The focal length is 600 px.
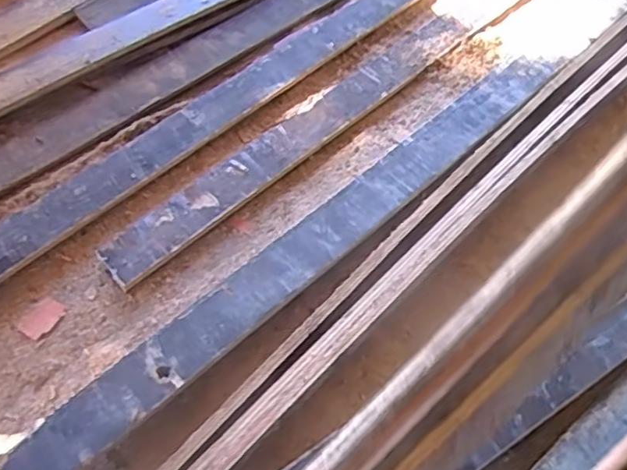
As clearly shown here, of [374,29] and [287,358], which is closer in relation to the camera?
[287,358]

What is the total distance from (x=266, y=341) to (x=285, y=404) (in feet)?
0.320

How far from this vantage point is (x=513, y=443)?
23.48 inches

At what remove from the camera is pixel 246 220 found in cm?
78.9

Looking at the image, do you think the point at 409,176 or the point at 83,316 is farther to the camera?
the point at 409,176

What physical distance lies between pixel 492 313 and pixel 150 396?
14.26 inches

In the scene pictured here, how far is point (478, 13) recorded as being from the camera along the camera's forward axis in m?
1.015

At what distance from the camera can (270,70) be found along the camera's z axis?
907 millimetres

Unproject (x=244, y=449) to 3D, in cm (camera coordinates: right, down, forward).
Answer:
(-6.5, 20.2, 57.8)

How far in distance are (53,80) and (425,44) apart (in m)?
0.569

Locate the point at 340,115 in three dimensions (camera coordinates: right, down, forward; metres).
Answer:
(0.041, -0.178, 0.876)

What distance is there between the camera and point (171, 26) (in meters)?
0.916

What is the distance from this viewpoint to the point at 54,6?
0.905 m

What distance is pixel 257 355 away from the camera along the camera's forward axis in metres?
0.676

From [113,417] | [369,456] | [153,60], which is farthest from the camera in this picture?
[153,60]

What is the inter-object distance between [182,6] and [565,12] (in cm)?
64.8

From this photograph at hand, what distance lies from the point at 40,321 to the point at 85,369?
0.081 metres

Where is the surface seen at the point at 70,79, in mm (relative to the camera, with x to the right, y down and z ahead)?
(-346, -223, 853)

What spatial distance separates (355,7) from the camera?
1.002 metres

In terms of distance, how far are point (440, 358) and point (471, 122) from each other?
1.794ft

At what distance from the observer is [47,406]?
655mm

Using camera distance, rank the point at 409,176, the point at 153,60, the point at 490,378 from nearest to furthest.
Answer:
1. the point at 490,378
2. the point at 409,176
3. the point at 153,60
